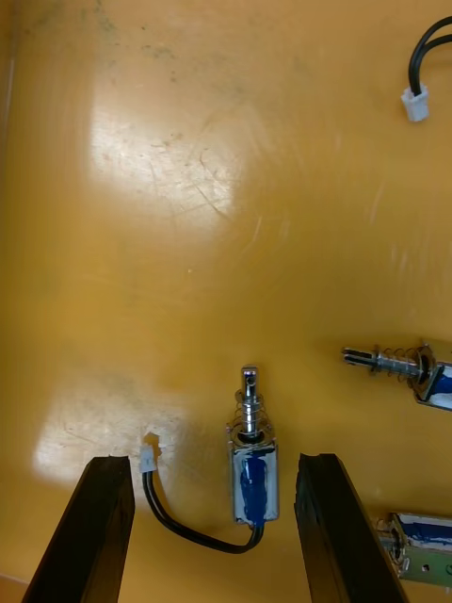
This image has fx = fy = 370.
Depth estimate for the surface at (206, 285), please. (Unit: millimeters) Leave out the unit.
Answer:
118
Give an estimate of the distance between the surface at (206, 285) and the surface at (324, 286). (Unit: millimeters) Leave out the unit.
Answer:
37
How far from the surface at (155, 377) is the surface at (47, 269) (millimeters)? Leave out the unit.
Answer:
51
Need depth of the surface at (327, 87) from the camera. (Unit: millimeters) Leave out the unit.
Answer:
103
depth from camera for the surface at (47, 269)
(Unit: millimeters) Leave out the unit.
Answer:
121
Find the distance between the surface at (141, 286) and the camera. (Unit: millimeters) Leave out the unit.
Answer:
120
